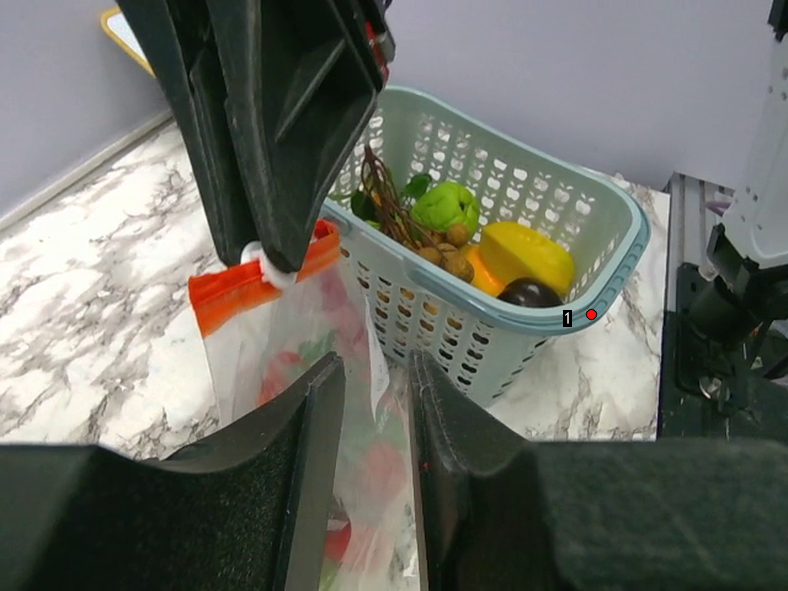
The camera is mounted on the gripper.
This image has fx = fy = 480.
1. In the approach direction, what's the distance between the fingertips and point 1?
11.3 centimeters
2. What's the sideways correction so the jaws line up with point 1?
13.5 centimeters to the right
